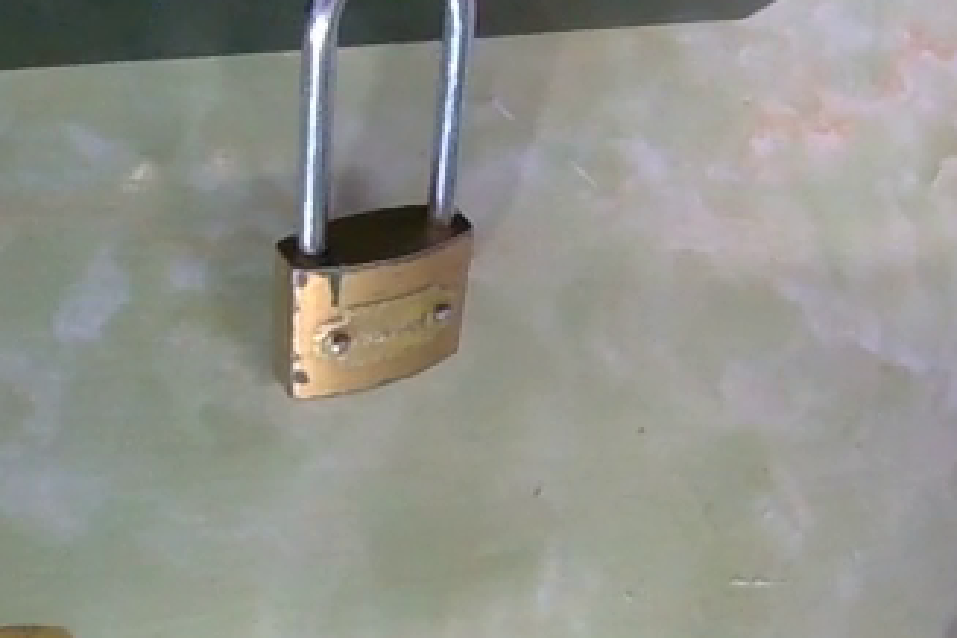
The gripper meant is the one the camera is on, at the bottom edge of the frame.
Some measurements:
- the padlock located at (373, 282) left-right relation to gripper: left
- the padlock along-axis offset from the jaw tips: 7.7 cm
